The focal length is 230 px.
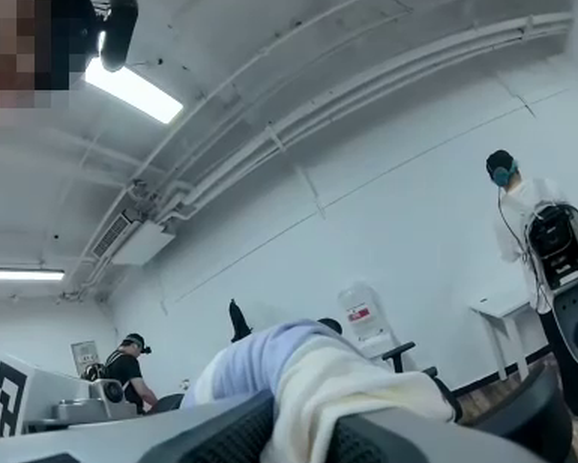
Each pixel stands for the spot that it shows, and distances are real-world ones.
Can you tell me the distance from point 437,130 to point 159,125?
2.701 metres

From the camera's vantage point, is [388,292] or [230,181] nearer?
[388,292]

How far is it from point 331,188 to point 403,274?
3.399 ft

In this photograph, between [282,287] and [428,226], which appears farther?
[282,287]

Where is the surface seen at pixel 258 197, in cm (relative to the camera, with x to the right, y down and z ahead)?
(-33.1, -37.7, 251.9)

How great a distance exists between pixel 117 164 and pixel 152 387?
3211mm

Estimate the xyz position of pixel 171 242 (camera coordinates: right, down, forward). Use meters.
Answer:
(-1.653, 0.117, 3.004)

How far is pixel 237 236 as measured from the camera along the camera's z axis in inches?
99.86

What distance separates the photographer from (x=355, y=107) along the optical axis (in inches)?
74.01

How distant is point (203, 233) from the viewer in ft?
9.100

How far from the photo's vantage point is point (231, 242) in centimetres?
255.4

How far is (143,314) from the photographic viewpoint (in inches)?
120.42

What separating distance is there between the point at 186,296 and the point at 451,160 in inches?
129.13

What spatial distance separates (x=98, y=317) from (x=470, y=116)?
19.425 feet

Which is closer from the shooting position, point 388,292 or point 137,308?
point 388,292

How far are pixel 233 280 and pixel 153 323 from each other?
5.549 ft

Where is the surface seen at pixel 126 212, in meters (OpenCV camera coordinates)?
(-1.741, -0.263, 2.177)

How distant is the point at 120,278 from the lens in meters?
3.453

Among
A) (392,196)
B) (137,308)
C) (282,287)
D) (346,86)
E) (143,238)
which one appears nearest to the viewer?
(346,86)

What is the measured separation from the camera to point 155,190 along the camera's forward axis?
2396 millimetres

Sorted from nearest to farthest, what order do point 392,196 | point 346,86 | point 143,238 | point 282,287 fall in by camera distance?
point 346,86 < point 392,196 < point 282,287 < point 143,238

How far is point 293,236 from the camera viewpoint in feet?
7.364

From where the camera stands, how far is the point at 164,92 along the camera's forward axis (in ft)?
4.192
